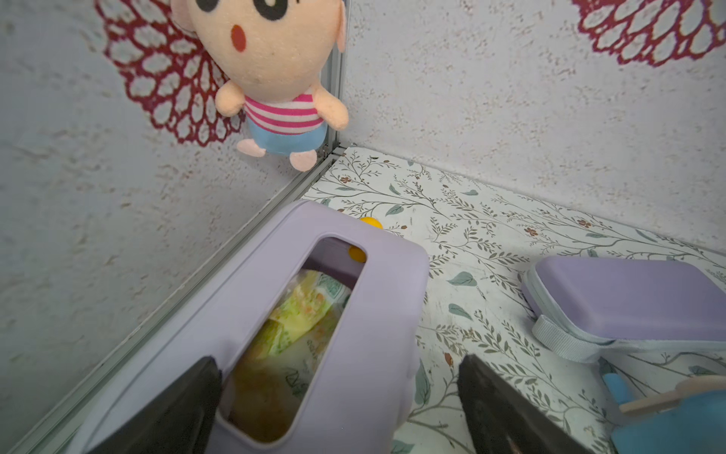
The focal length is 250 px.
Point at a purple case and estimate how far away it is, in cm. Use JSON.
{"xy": [603, 303], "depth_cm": 19.8}
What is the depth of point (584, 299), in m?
0.202
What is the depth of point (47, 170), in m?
0.162
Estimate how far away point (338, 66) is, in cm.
42.0
